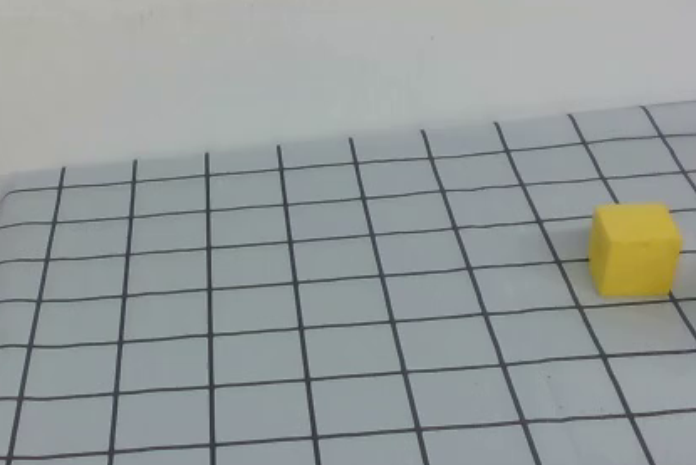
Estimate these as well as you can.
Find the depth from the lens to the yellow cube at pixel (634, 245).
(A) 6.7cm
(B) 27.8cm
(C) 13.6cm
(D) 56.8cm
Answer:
D
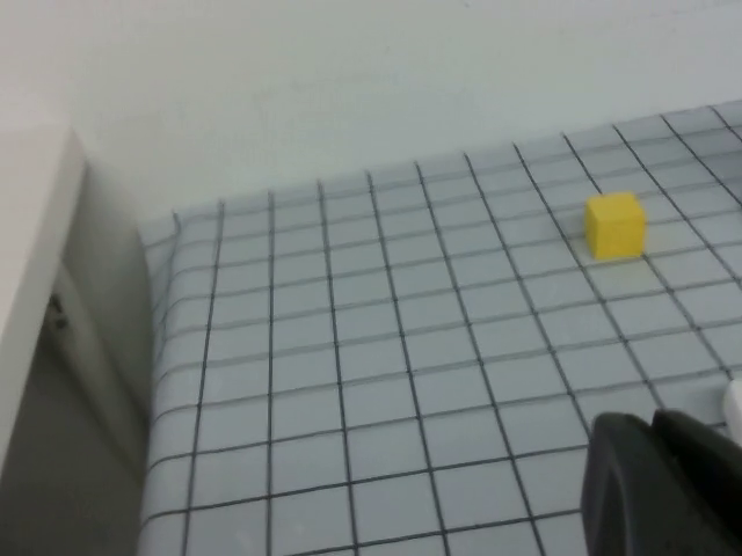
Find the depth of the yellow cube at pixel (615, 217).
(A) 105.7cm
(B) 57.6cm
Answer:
B
